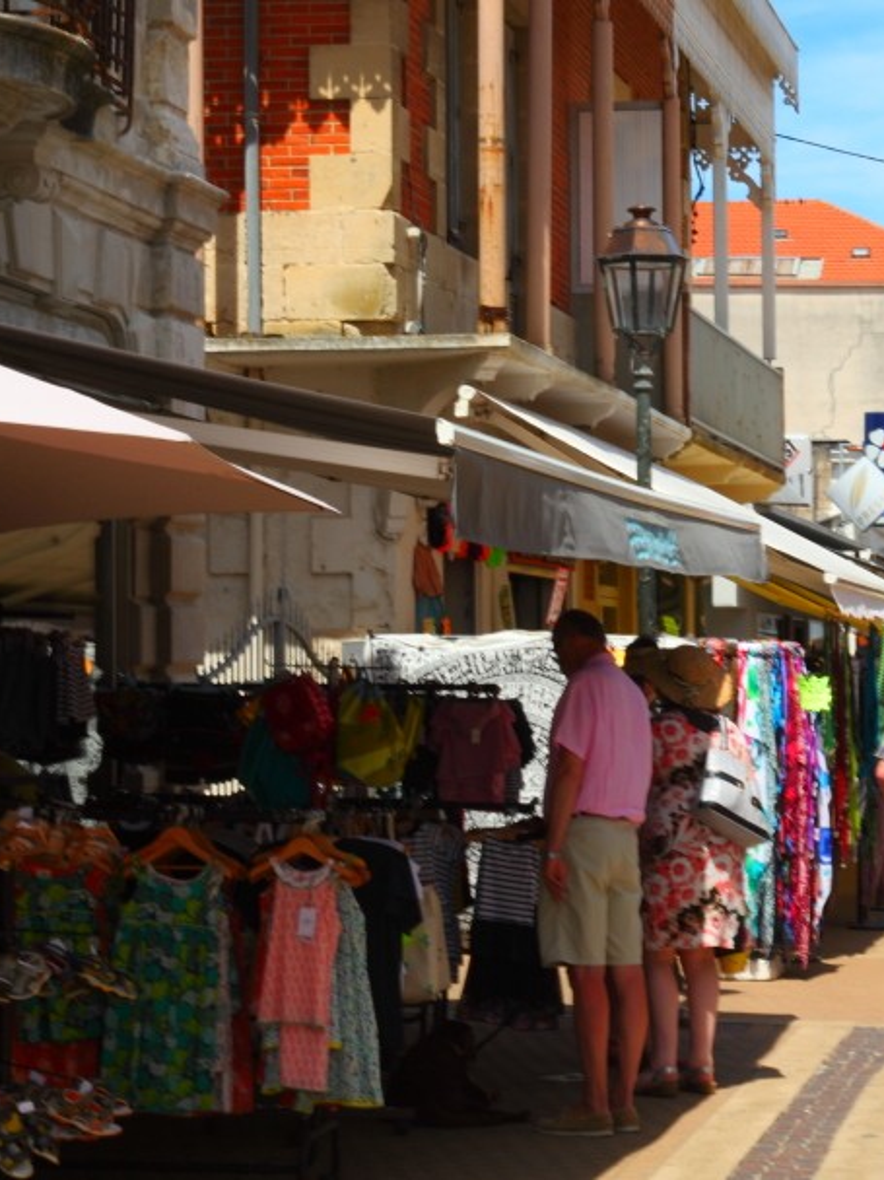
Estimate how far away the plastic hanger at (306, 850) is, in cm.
763.7
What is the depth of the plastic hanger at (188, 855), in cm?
759.2
